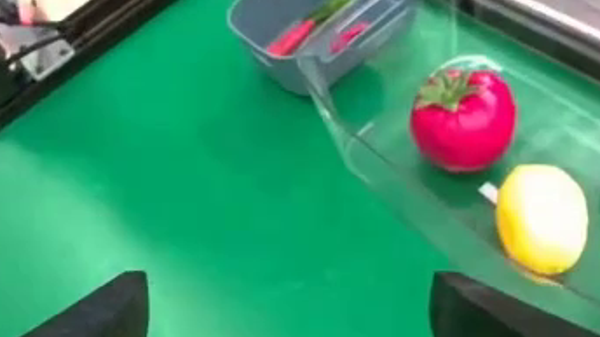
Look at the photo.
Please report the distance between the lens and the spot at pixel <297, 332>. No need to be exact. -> 0.38 m from the camera.
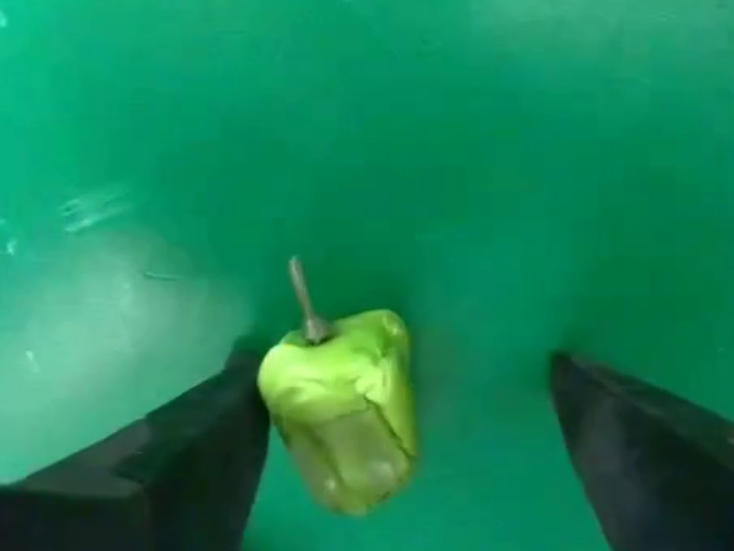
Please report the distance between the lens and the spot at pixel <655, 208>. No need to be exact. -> 0.09 m from the camera.
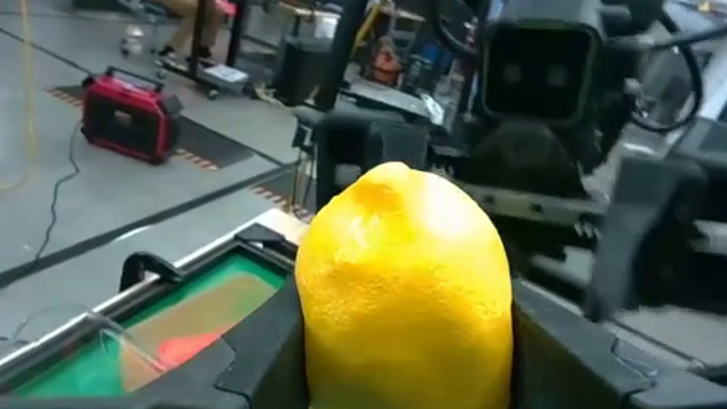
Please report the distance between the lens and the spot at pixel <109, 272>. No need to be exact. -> 1.92 m from the camera.
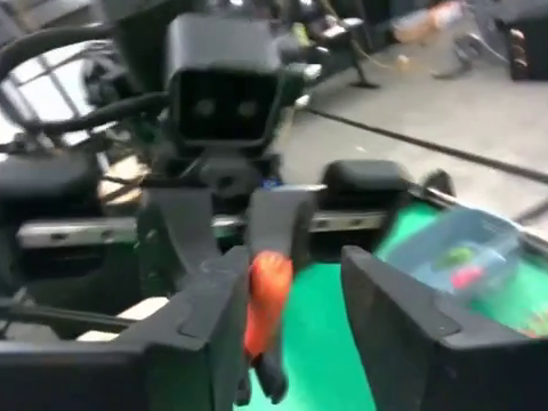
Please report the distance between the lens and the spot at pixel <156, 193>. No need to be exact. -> 0.16 m from the camera.
